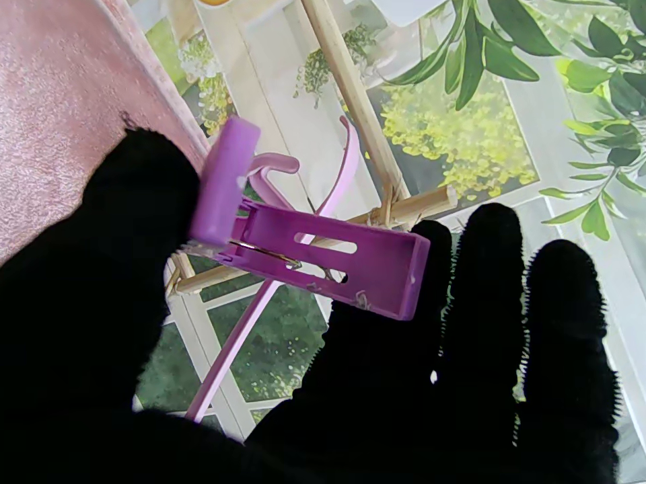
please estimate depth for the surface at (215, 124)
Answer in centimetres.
roughly 52.0 cm
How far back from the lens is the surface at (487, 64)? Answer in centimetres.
roughly 39.0 cm
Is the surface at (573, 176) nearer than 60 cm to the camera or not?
yes
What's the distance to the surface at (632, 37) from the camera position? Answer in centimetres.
roughly 34.3 cm
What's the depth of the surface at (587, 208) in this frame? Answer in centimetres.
roughly 39.5 cm
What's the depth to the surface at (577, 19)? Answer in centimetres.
roughly 34.9 cm
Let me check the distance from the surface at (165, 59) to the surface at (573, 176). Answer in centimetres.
roughly 53.9 cm
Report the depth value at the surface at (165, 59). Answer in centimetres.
roughly 51.4 cm
